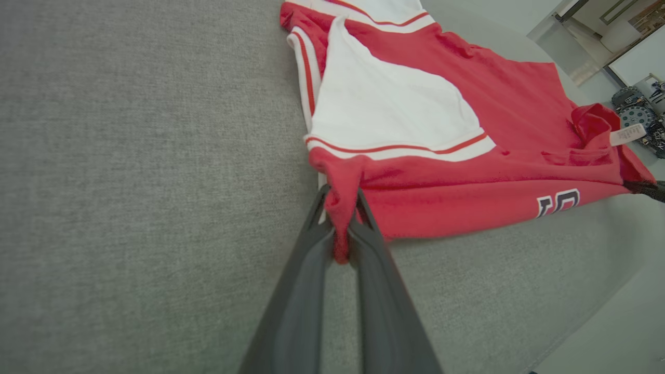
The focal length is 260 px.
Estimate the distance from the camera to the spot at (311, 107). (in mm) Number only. 155
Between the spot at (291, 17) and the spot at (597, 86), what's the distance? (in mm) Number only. 3816
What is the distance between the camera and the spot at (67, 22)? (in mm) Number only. 125
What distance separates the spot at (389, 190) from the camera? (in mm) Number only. 143
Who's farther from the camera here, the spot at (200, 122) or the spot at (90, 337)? spot at (200, 122)
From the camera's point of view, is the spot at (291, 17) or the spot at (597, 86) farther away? spot at (597, 86)
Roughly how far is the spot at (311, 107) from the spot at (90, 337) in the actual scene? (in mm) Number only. 143
